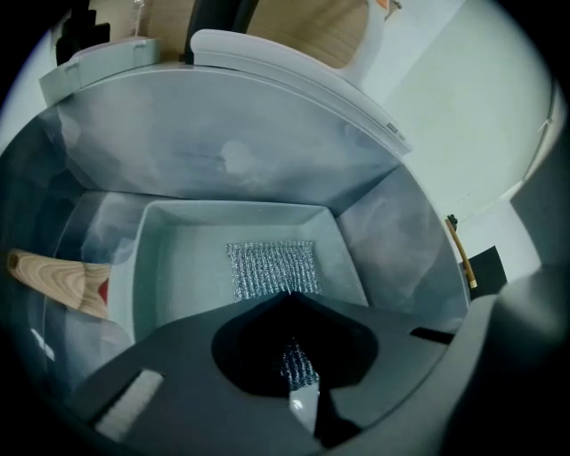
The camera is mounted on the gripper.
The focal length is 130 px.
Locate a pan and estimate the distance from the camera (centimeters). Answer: x=178, y=268, 11 cm
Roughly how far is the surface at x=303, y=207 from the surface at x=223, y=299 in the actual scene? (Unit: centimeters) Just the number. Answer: 13
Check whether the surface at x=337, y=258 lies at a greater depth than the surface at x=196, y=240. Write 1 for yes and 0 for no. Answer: 1
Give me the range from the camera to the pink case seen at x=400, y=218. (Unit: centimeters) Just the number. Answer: Not in frame.
